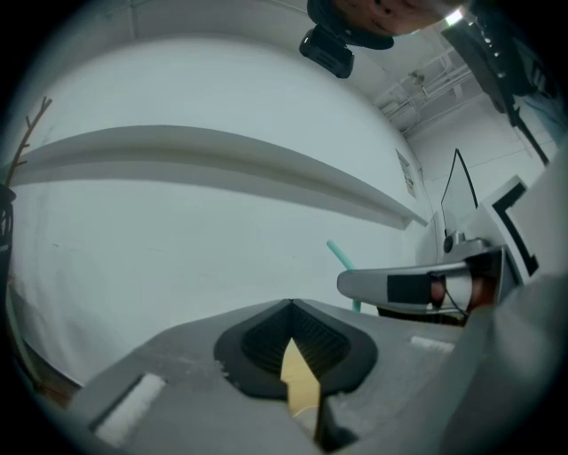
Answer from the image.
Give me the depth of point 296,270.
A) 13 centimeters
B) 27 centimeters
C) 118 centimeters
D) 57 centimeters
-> D
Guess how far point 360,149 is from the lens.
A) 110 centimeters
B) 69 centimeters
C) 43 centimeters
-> B
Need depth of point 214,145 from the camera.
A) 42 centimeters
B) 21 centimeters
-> A
